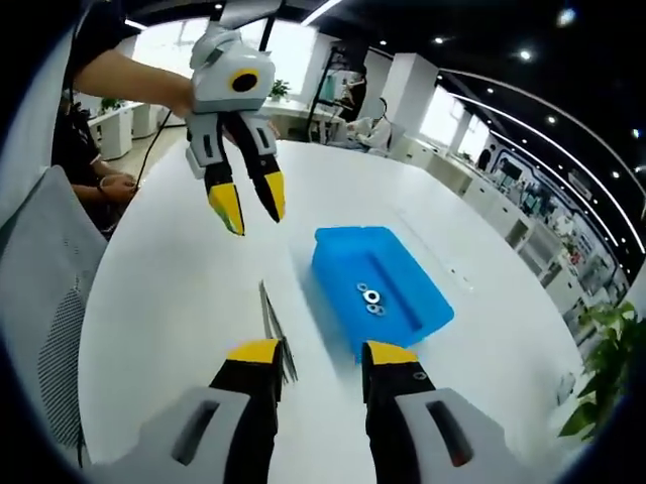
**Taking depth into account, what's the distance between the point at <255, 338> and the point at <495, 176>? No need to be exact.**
517 cm.

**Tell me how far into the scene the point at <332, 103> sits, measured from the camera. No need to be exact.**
161 cm.

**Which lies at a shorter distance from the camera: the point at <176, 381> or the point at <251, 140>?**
The point at <176, 381>.

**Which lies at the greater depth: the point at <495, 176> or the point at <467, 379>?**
The point at <495, 176>.

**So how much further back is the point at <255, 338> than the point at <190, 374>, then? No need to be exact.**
5 cm.

